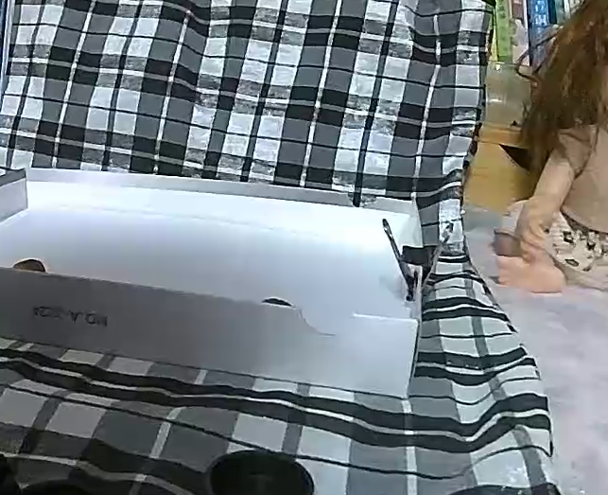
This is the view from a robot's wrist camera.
**Based on this photo, what's the distance between the point at [282, 293] and the point at [141, 264] (meters)?**
0.093

**What's the camera depth reading for the point at [86, 204] (meters)?**
0.526

**please estimate depth for the point at [438, 272]
[meters]**
0.451

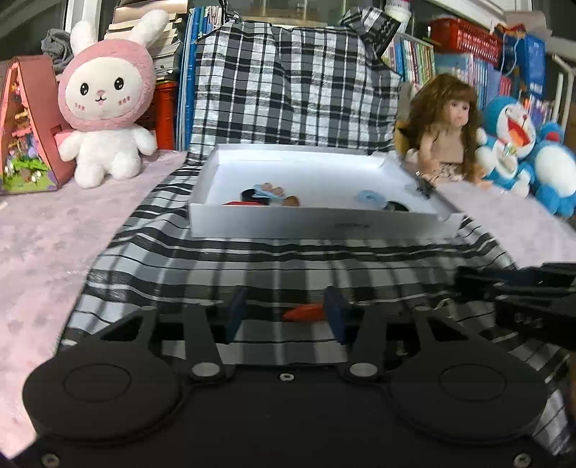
**Based on this photo, what's the distance between the point at [212, 361] and the point at [466, 309] (meters)?**
0.216

**What's the camera depth reading for the point at [429, 433] (meters)?**
0.035

**please estimate depth for the point at [237, 214]
[meters]**
0.237

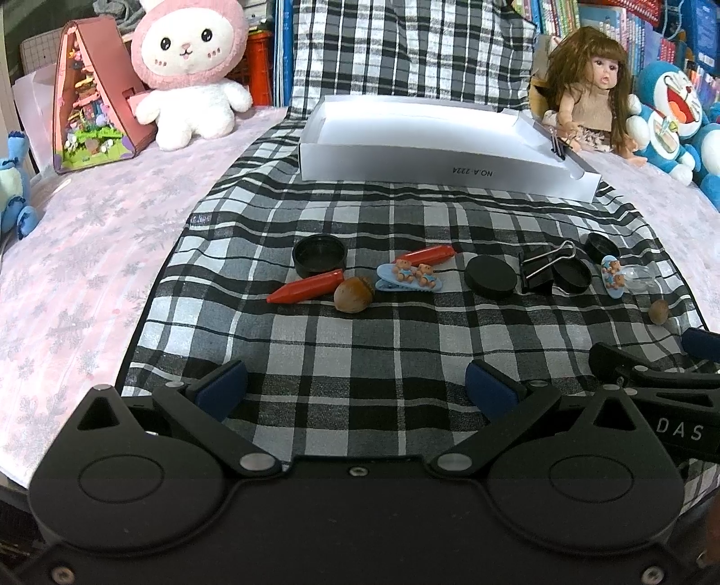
**Based on this photo, what's the distance between the point at [592, 131] and the point at [400, 349] (meters)?**
0.563

**What's the camera depth reading for the point at [592, 131] (meters)?**
0.437

**please estimate depth for the point at [400, 349]
[meters]**
0.165

